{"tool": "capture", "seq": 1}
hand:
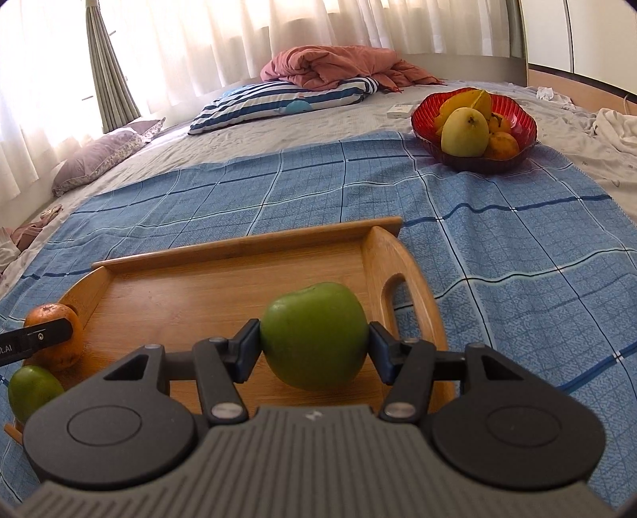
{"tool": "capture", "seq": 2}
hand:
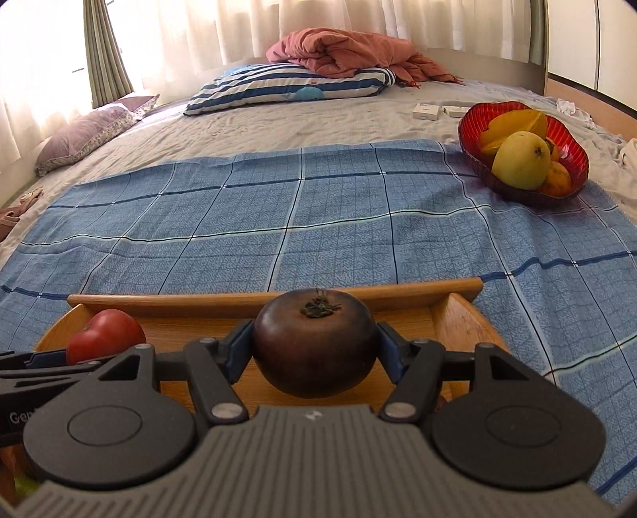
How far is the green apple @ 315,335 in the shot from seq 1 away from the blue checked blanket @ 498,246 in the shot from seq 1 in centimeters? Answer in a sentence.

It comes to 20 centimetres.

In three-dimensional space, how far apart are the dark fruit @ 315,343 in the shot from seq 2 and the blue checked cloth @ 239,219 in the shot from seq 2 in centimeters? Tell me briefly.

Best guess: 24 centimetres.

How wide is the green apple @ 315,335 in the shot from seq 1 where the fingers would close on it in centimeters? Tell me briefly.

Maybe 5 centimetres.

